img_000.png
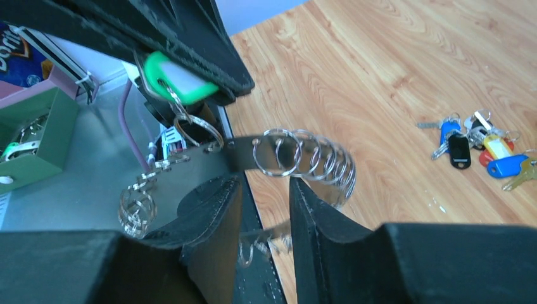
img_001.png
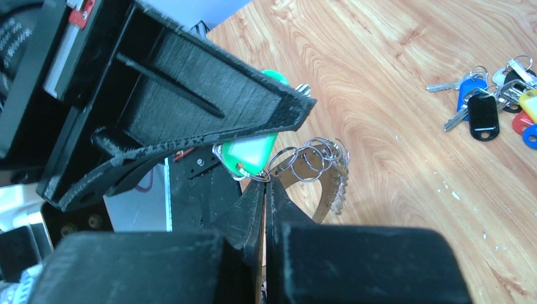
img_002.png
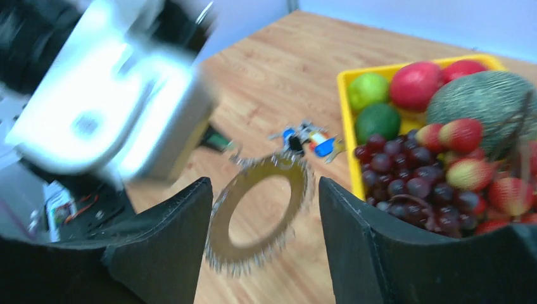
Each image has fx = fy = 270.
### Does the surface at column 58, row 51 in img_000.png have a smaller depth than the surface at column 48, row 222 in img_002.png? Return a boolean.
false

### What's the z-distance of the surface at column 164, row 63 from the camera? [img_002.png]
76 millimetres

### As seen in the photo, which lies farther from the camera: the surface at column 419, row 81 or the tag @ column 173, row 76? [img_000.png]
the surface at column 419, row 81

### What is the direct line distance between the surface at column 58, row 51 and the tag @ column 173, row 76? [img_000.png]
660 millimetres

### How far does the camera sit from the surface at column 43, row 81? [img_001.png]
104 millimetres

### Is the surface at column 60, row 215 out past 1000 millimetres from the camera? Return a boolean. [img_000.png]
false

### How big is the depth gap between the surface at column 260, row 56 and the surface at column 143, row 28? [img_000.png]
467 millimetres

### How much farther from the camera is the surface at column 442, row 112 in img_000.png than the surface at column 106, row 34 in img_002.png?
304 millimetres

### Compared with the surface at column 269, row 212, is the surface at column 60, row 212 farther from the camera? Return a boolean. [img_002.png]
true

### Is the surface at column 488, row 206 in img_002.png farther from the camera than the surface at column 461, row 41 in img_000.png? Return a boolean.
false

